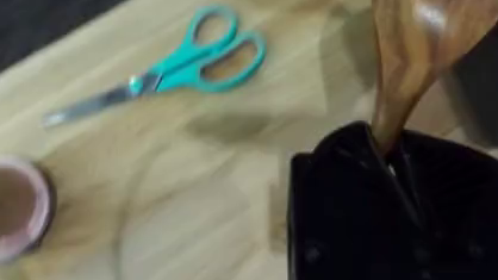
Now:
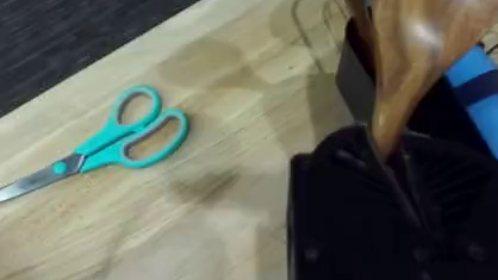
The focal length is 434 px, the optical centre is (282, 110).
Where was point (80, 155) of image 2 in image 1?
[155, 76]
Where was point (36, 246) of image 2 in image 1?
[114, 161]
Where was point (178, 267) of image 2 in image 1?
[254, 192]
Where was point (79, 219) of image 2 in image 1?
[156, 138]
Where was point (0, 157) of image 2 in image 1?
[76, 71]
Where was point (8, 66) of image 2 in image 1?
out of view
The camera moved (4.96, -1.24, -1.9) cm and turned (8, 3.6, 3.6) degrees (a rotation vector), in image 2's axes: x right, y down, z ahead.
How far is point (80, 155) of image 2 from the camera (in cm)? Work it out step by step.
Same point in image 1: (155, 76)
Lens distortion: small
Corrected for the turn = (155, 76) rotated by (-8, -3.6, -3.6) degrees = (125, 146)
Disparity in x = 125 - 80 = 45 px
Pixels from centre = 125 - 282 = -157 px
Depth = (focal length · move right - pixels from centre · move ahead) / disparity = (434 · 4.96 - (-157) · (-1.9)) / 45 = (2152.64 - 298.3) / 45 = 1854.34 / 45 = 41.2 cm
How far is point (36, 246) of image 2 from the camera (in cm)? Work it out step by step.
Same point in image 1: (114, 161)
Lens distortion: small
Corrected for the turn = (114, 161) rotated by (-8, -3.6, -3.6) degrees = (82, 238)
Disparity in x = 82 - 36 = 46 px
Pixels from centre = 82 - 282 = -200 px
Depth = (focal length · move right - pixels from centre · move ahead) / disparity = (434 · 4.96 - (-200) · (-1.9)) / 46 = (2152.64 - 380) / 46 = 1772.64 / 46 = 38.5 cm
